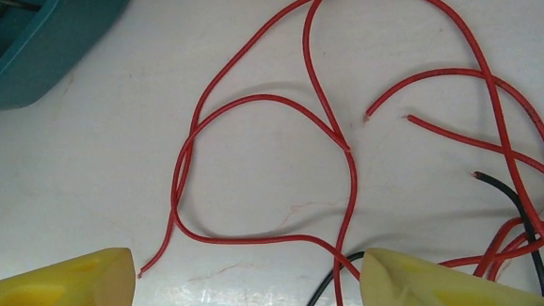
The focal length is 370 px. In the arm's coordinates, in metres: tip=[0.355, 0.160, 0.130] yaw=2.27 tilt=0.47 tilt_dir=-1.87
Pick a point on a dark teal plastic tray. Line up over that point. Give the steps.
Dark teal plastic tray: pixel (30, 50)
Where the gripper would land: (302, 181)
Gap right in the image: about -0.123 m
Gap up in the image: about 0.068 m
Image right, in the arm's axes = (cos(yaw), sin(yaw)) = (cos(2.27), sin(2.27)) = (-0.644, 0.765)
Image up, in the arm's axes = (-sin(yaw), cos(yaw)) = (-0.765, -0.644)
Move = gap right * image right + gap up * image up = -0.123 * (-0.644, 0.765) + 0.068 * (-0.765, -0.644) = (0.027, -0.138) m
Goal = tip + move = (0.355, 0.160) + (0.027, -0.138) = (0.382, 0.022) m
Distance to move = sqrt(0.027^2 + (-0.138)^2) = 0.141 m
Already lined up (within 0.02 m)? 0.141 >= 0.02, so no
